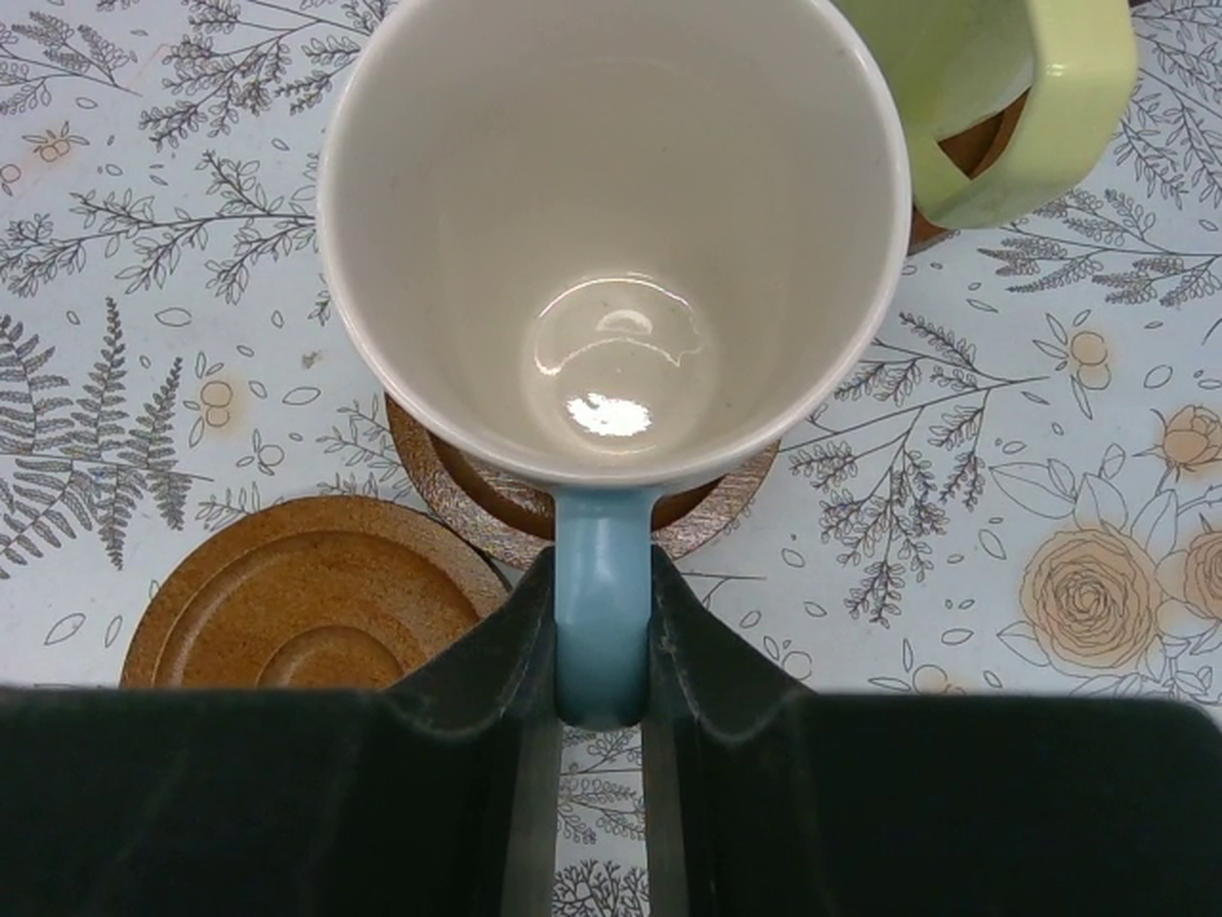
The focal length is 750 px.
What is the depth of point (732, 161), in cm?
13.8
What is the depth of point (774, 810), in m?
0.039
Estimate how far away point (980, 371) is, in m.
0.215
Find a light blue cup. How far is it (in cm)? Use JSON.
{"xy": [613, 220], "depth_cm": 15.9}
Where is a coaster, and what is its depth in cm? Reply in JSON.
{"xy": [319, 591], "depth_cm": 19.8}
